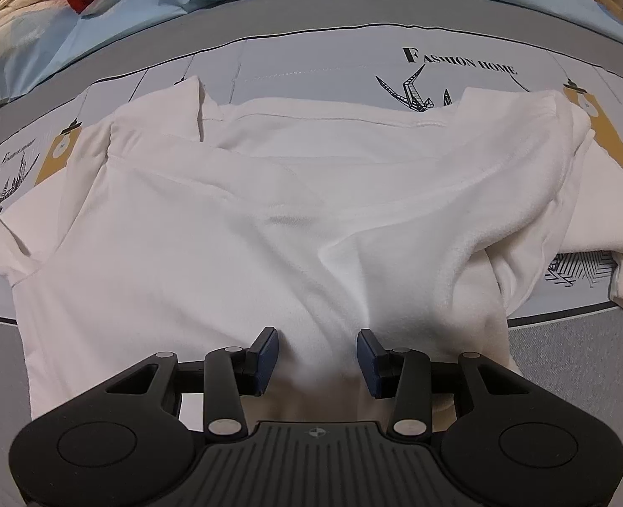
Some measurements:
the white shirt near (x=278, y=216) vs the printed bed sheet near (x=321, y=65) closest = the white shirt
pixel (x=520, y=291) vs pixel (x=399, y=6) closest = pixel (x=520, y=291)
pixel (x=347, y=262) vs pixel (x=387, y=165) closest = pixel (x=347, y=262)
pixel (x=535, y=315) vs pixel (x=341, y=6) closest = pixel (x=535, y=315)
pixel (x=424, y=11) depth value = 11.7 inches
